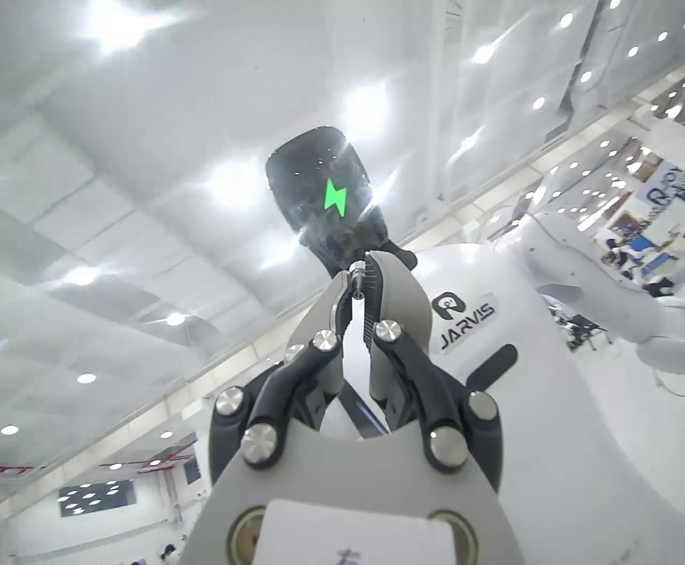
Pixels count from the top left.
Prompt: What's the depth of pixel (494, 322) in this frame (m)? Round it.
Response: I'd estimate 0.27 m.

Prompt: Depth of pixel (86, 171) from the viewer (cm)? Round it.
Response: Pixel (86, 171) sits about 252 cm away.

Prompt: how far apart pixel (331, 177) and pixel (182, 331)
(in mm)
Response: 4971 mm

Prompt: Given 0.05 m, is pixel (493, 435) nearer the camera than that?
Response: Nope.

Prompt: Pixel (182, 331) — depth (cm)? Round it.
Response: It's 423 cm away.

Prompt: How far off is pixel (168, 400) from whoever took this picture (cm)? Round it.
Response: About 454 cm from the camera.

